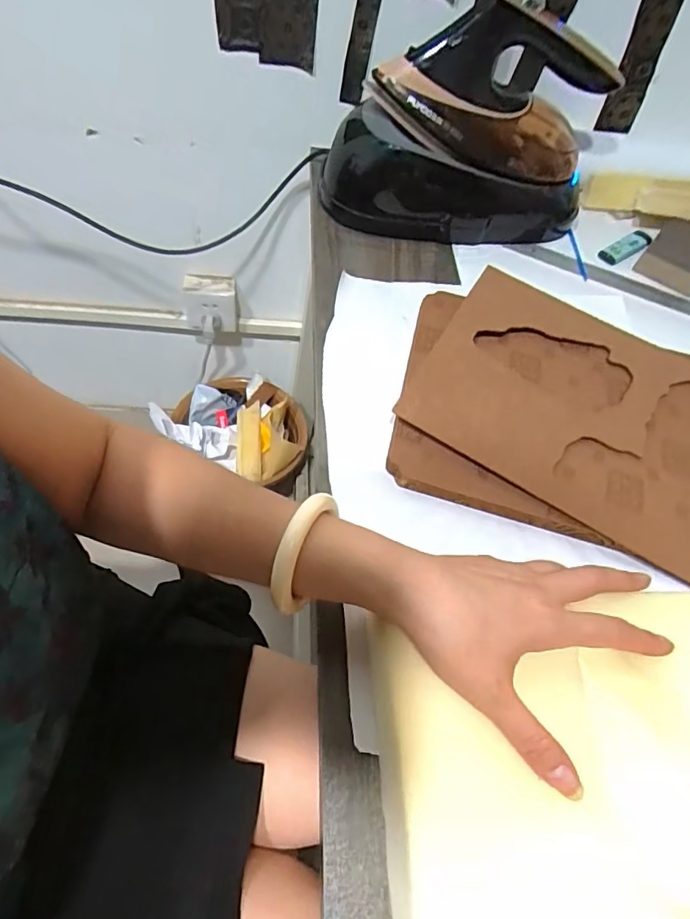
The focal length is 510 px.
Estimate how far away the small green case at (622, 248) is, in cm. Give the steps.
Opposite edges: (602, 261), (649, 234)
True size: about 6.4 cm
Size in pixels = sqrt((649 - 602)^2 + (261 - 234)^2) = 54 px
Distance = focal length * true size / size in pixels = 510 * 6.4 / 54 = 60.4 cm
